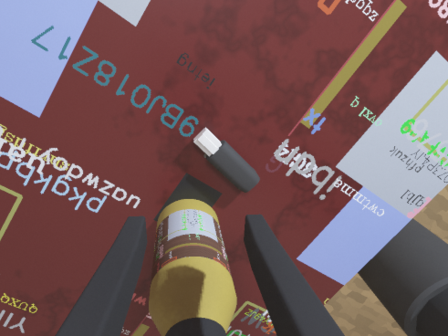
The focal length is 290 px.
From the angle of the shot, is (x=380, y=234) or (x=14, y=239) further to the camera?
(x=380, y=234)

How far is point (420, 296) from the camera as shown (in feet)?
0.88

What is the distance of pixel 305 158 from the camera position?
22.0cm

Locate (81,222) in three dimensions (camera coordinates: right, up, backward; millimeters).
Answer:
(-106, -40, -213)

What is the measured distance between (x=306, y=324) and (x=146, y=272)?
19.0 centimetres

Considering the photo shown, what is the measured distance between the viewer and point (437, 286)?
10.47 inches

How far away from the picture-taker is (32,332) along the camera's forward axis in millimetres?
247

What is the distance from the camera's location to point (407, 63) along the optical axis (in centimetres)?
20.4

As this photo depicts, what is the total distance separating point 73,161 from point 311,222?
0.612ft

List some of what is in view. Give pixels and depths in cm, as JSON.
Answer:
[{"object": "plug", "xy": [227, 161], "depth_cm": 19.8}, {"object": "bottle", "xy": [191, 293], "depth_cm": 14.3}]

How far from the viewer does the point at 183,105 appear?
19.1cm

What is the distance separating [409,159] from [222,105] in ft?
0.49

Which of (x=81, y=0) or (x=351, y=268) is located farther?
(x=351, y=268)

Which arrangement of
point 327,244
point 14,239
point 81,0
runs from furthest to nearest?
point 327,244 > point 14,239 > point 81,0

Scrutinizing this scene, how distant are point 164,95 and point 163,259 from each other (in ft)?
0.33

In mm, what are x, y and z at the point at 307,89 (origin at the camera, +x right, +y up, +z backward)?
(56, 52, -200)

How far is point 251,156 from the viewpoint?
213 mm

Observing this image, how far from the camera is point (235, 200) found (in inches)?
8.88
